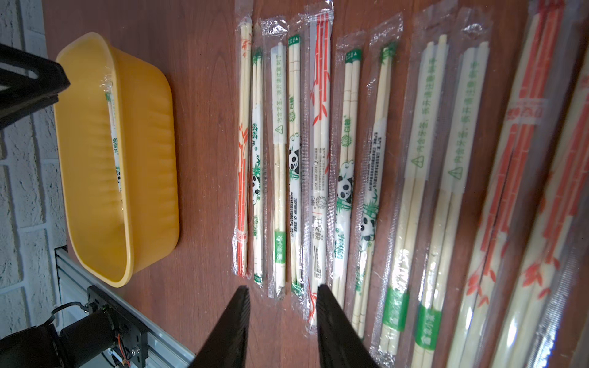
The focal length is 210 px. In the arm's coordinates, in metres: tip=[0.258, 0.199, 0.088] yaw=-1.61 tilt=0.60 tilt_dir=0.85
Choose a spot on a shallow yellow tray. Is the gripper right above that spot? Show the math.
Shallow yellow tray: pixel (119, 234)
Going straight down, the gripper lands at: (333, 245)
Gap right in the picture ≈ -0.315 m
Gap up in the picture ≈ -0.043 m (measured in the arm's xy plane; from this camera angle, the point appears above the landing spot)
Picture right, in the arm's axes = (cos(yaw), sin(yaw)) = (cos(-1.61), sin(-1.61)) = (-0.039, -0.999)
Picture up, in the arm's axes = (-sin(yaw), cos(yaw)) = (0.999, -0.039)
Move = gap right · picture right + gap up · picture up = -0.315 · (-0.039, -0.999) + (-0.043) · (0.999, -0.039) = (-0.031, 0.316) m
Target = tip + move = (0.258, 0.199) + (-0.031, 0.316) = (0.227, 0.515) m
Distance to move = √((-0.031)² + 0.316²) = 0.318 m
Lined up (within 0.02 m)? 0.318 ≥ 0.02, so no
